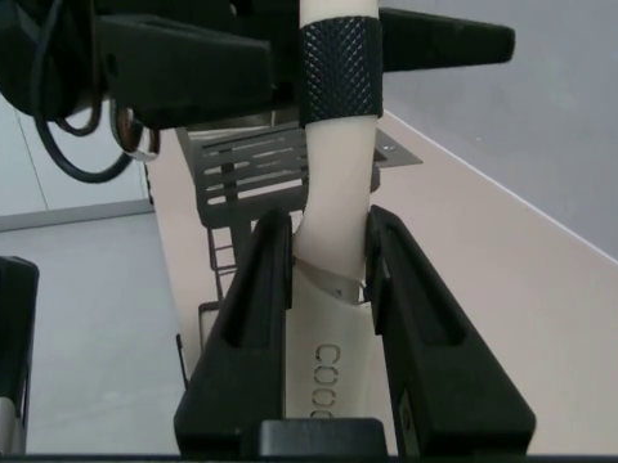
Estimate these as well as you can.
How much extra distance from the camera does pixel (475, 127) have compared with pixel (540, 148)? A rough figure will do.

14 cm

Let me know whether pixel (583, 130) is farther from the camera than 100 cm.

no

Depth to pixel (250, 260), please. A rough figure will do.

10 cm

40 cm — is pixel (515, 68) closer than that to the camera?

no

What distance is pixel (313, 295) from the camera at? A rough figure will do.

12 cm

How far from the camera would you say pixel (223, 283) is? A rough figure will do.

47 cm

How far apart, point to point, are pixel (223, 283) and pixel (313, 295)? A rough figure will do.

36 cm

